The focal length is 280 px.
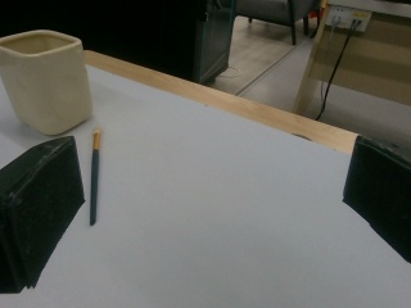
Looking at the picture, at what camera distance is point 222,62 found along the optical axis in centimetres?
223.6

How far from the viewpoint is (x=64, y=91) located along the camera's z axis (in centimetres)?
33.0

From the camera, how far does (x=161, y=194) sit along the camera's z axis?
0.967 feet

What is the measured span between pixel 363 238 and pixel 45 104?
0.371 meters

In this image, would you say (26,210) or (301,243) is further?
(301,243)

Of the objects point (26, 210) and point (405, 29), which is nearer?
point (26, 210)

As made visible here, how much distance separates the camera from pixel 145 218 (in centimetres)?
26.8

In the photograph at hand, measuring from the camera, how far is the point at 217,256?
0.244m

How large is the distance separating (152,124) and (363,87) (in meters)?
1.376

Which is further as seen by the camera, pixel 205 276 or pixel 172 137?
pixel 172 137

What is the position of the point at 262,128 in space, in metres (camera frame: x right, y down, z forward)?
(0.083, -0.037, 0.413)

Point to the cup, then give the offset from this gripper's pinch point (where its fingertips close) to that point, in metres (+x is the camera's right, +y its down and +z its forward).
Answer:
(42, 80), offset (-0.186, -0.089, 0.191)

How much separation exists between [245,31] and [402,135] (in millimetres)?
2338

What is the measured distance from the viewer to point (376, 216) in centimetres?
8.1

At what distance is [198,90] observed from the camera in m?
0.538

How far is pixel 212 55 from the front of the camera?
1.934m

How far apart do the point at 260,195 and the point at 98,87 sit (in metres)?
0.333

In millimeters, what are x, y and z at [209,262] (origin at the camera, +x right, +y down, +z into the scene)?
(4, 93, 238)

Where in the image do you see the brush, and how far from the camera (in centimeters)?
(94, 179), 29.9 centimeters
